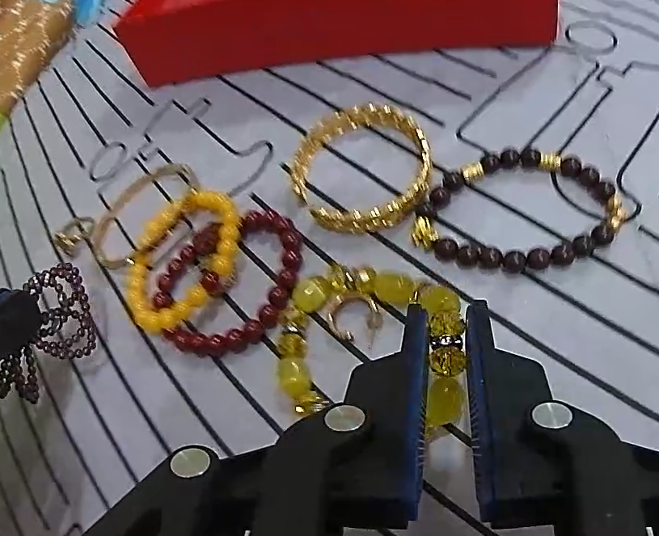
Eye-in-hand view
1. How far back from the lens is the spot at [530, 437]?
69 mm, roughly.
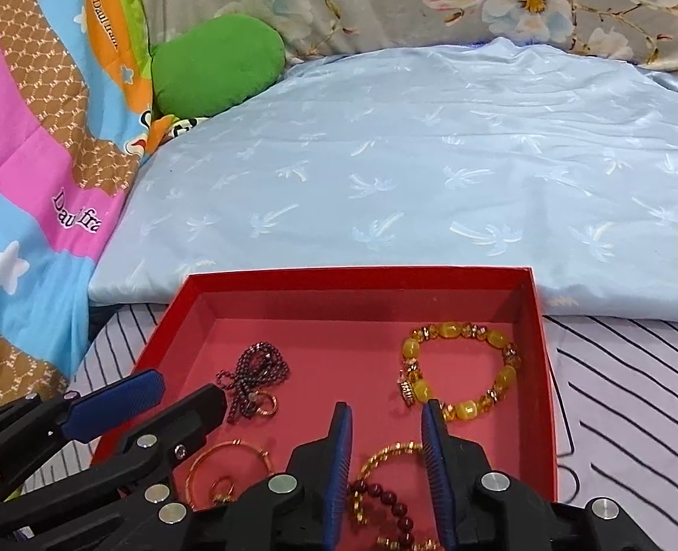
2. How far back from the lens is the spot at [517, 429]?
165 mm, roughly.
